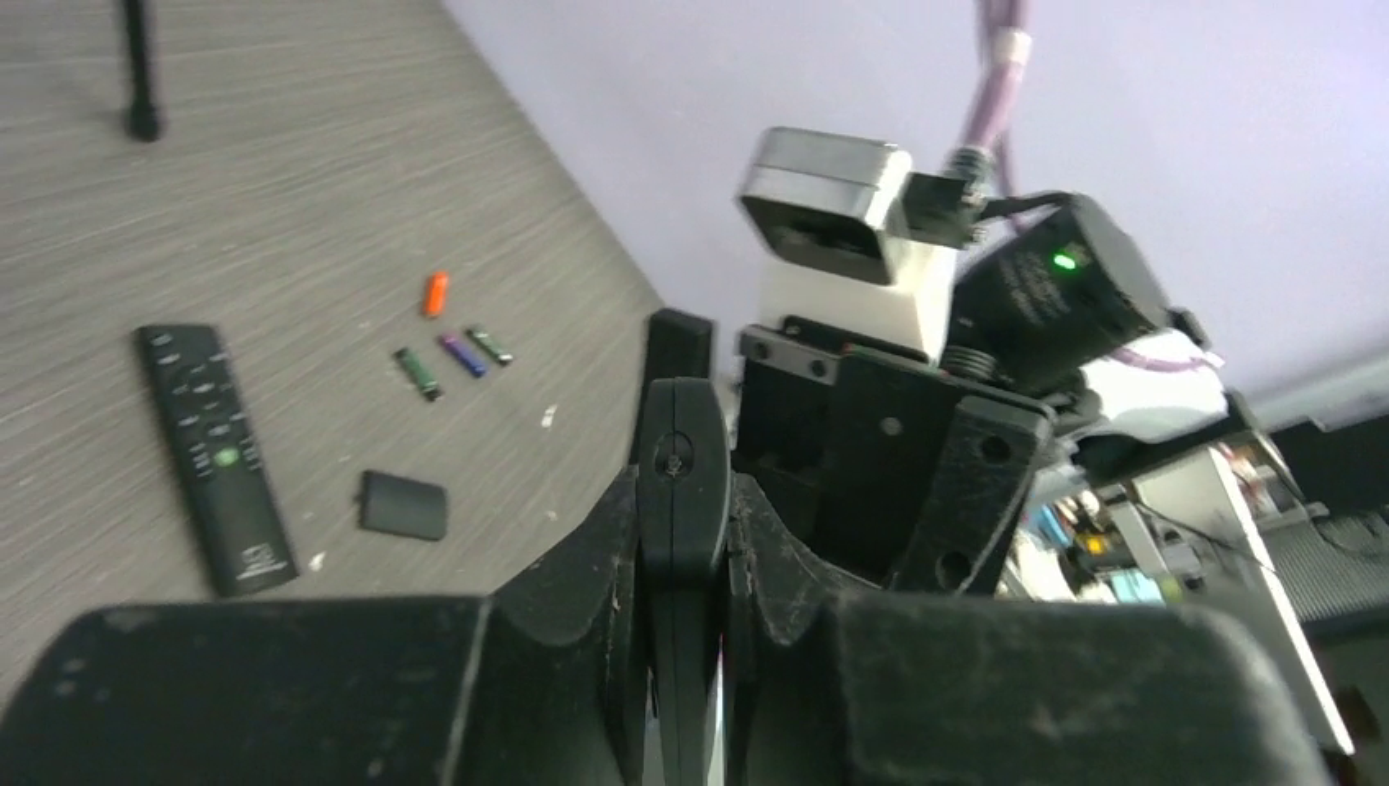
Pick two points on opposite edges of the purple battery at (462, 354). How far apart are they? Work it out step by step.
Actual size: about 4.3 cm
Endpoints: (442, 334), (482, 374)
Apparent size = sqrt((482 - 442)^2 + (374 - 334)^2) = 57 px
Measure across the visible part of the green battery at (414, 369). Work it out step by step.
Actual size: about 4.2 cm
Endpoints: (400, 351), (437, 398)
Apparent size = sqrt((437 - 400)^2 + (398 - 351)^2) = 60 px
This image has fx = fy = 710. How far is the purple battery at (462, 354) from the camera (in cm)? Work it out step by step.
Distance from the camera = focal length * actual size / apparent size = 710 * 4.3 / 57 = 53.6 cm
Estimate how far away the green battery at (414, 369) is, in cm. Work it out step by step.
Distance from the camera = focal length * actual size / apparent size = 710 * 4.2 / 60 = 49.7 cm
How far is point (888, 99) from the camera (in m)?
0.70
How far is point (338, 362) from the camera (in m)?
0.46
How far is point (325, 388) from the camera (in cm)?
44.5
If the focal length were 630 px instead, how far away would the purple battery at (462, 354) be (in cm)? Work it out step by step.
Distance from the camera = focal length * actual size / apparent size = 630 * 4.3 / 57 = 47.5 cm
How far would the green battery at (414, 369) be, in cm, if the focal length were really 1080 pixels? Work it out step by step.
Distance from the camera = focal length * actual size / apparent size = 1080 * 4.2 / 60 = 75.6 cm
